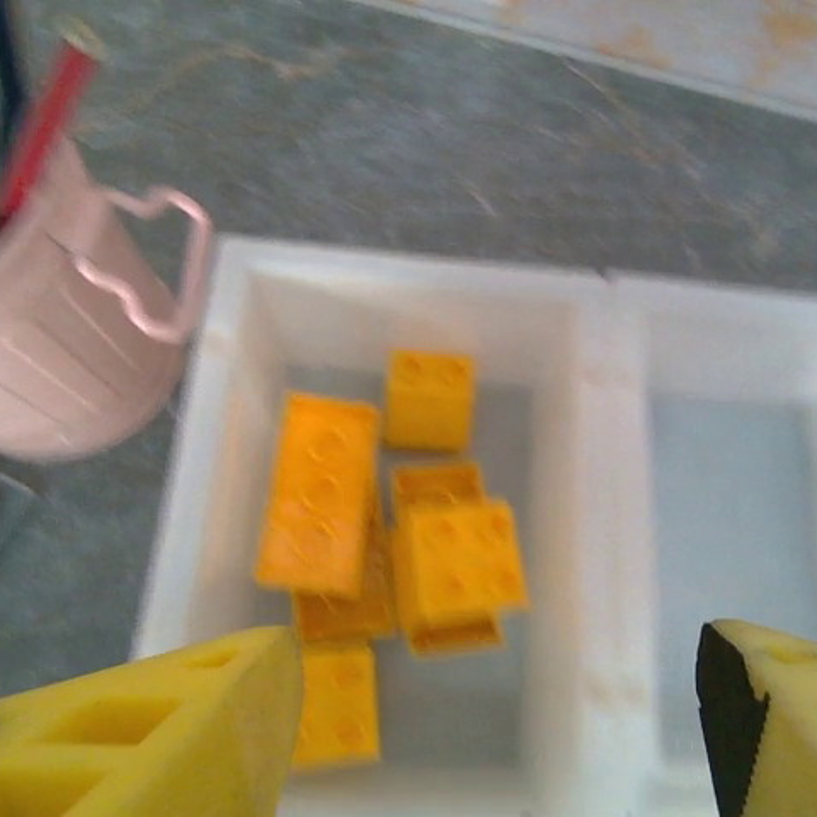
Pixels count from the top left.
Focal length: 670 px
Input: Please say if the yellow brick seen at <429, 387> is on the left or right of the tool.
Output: The answer is left.
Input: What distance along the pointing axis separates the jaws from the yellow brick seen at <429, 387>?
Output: I'd say 152 millimeters.
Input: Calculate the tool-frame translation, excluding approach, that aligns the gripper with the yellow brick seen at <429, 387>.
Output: The gripper should go 23 millimeters left and 26 millimeters down.
